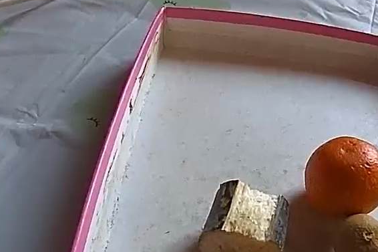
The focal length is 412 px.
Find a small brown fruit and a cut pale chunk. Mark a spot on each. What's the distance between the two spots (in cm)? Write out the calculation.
Small brown fruit: pixel (363, 245), depth: about 16.3 cm
Cut pale chunk: pixel (244, 225), depth: about 15.4 cm
Gap in the image plane: about 5.0 cm
Depth gap = 16.3 - 15.4 = 0.9 cm
Distance = sqrt(gap in the image plane^2 + depth gap^2) = sqrt(5.0^2 + 0.9^2) = 5.1 cm
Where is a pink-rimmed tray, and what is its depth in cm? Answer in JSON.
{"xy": [105, 180], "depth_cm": 17.1}
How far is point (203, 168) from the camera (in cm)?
20.7
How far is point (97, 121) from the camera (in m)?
0.225
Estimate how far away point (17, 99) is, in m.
0.236
